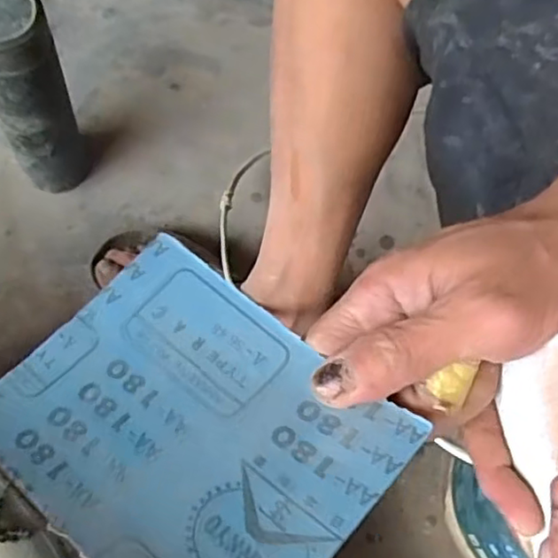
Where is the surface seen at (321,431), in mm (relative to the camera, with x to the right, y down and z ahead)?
(16, 57, 228)

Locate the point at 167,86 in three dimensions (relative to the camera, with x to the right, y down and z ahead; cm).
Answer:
(-12.8, -21.8, 72.4)

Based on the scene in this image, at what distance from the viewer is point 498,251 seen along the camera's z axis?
8.86 inches

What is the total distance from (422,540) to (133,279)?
440 millimetres

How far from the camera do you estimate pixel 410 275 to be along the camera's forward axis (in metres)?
0.239

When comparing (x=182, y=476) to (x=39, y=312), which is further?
(x=39, y=312)

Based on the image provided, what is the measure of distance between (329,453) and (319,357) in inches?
1.57

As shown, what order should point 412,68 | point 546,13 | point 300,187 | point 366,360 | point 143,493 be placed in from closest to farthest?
point 143,493, point 366,360, point 546,13, point 412,68, point 300,187

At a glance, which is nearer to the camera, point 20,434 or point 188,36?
point 20,434

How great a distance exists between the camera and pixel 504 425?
25.0cm

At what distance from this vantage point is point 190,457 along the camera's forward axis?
0.219m

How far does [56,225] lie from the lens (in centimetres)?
63.5

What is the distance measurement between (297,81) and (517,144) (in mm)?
144

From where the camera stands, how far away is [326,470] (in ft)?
0.711

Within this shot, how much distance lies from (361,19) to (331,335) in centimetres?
22.2

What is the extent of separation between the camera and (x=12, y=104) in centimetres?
52.0

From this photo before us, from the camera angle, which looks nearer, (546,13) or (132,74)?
(546,13)

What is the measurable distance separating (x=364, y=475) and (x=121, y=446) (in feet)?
0.287

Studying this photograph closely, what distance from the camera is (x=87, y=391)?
235 mm

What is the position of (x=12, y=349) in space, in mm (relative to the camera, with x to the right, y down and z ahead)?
(-266, 70, 595)

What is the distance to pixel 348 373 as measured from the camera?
0.231 metres

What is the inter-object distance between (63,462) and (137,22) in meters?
0.653

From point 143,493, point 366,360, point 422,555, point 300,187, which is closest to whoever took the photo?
point 143,493
